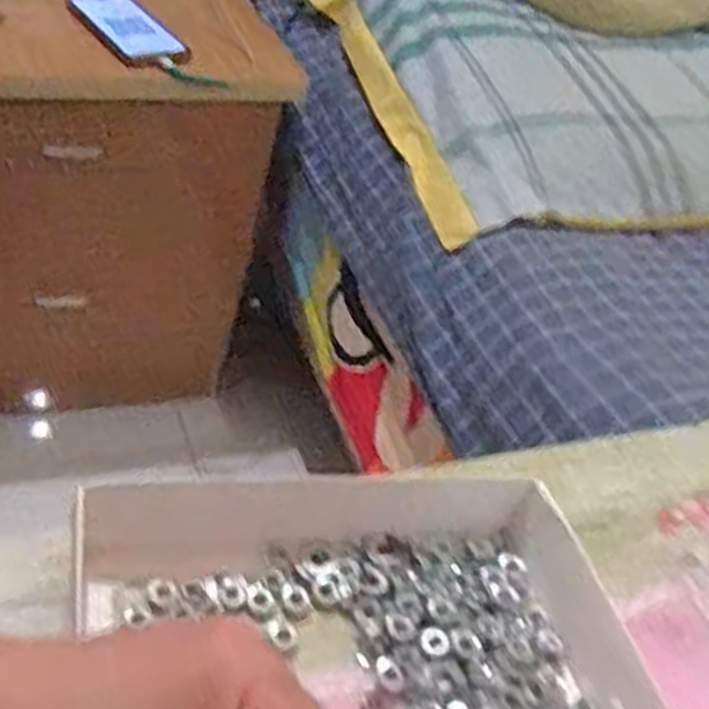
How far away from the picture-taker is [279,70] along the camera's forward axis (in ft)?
2.952

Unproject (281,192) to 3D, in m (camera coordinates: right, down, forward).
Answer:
(-0.074, -0.165, 0.943)

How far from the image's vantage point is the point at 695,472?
533mm

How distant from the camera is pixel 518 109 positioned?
0.870 metres

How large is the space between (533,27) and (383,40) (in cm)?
17.8

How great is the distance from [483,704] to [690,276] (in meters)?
0.577

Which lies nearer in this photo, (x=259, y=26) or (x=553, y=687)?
(x=553, y=687)

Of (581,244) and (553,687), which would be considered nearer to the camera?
(553,687)

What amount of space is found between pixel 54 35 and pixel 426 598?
27.32 inches

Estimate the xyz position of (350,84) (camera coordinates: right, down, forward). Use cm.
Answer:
(-0.3, -27.5, 93.9)

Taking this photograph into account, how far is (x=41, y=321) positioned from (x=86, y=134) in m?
0.223

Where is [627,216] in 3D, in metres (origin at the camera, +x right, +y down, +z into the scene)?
(0.248, -0.129, 0.891)

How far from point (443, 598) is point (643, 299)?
461mm

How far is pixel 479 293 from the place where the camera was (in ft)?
2.572

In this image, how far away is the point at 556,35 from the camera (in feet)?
3.286

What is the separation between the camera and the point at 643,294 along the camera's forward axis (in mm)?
813

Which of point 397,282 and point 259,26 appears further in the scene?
point 259,26

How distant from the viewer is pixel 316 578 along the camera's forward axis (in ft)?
1.345

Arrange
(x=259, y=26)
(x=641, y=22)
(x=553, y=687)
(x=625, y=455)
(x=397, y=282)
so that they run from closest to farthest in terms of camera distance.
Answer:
(x=553, y=687)
(x=625, y=455)
(x=397, y=282)
(x=259, y=26)
(x=641, y=22)

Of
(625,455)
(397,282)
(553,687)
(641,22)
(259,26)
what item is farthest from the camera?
(641,22)

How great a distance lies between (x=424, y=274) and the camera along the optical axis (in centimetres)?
81.6

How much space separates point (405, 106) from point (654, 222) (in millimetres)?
255

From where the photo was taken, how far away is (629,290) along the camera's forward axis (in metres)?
0.806
